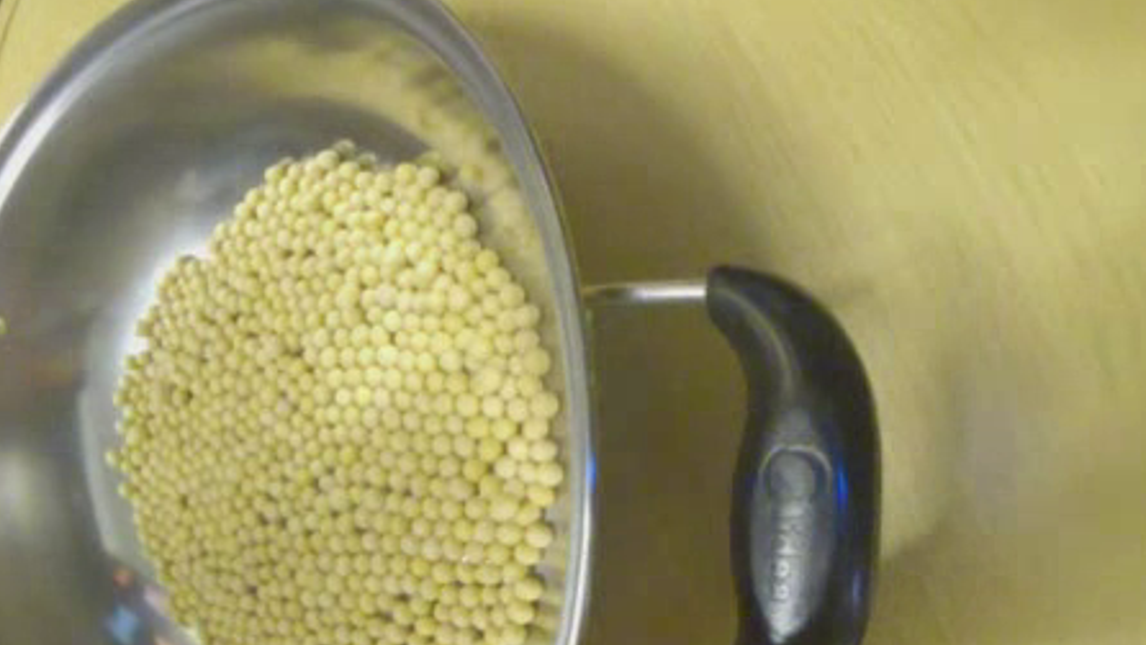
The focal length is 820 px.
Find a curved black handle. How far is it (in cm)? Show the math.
Location: (820, 499)
Edges: (734, 506), (878, 512)
Apparent size = sqrt((878 - 734)^2 + (512 - 506)^2) = 144 px
True size ≈ 1.9 cm
Depth = focal length * true size / apparent size = 820 * 1.9 / 144 = 10.8 cm
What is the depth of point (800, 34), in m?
0.205
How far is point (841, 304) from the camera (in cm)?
19.4
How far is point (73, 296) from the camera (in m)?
0.240
